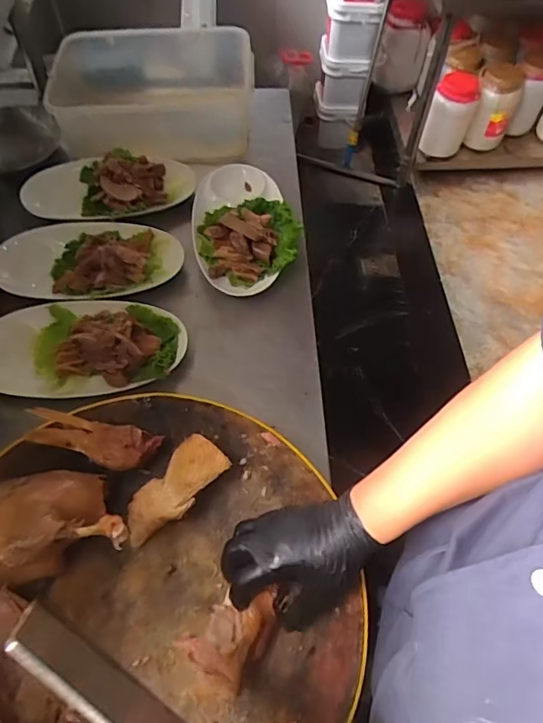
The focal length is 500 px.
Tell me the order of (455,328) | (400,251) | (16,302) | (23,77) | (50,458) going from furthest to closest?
1. (400,251)
2. (455,328)
3. (23,77)
4. (16,302)
5. (50,458)

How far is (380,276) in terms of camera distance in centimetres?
195.5

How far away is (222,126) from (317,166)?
1.24 metres

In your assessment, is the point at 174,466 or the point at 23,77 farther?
the point at 23,77

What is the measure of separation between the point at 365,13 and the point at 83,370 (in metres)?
1.77

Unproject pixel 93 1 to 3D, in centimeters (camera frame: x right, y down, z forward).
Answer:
(-47.5, -96.4, 134.6)

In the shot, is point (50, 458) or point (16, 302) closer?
point (50, 458)

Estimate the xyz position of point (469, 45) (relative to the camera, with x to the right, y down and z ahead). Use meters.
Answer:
(0.774, -1.235, 1.959)

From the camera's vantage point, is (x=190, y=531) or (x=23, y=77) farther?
(x=23, y=77)

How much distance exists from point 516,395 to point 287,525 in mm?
241

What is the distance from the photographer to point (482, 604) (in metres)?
0.26

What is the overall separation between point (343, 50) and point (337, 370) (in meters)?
1.26

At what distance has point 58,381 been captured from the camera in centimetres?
71.2

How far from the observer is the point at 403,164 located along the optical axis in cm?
210.4

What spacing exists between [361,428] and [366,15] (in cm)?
148.3

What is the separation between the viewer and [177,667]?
49.5cm

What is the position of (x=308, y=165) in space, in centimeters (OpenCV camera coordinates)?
(16.2, -84.7, 217.3)

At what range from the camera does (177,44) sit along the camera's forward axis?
3.309 ft

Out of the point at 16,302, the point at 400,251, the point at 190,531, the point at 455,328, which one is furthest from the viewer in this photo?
the point at 400,251

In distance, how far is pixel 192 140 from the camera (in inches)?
37.31

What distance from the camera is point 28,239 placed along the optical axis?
2.744 feet

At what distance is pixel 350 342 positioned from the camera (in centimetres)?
179.5

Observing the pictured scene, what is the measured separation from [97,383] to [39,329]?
0.432 ft
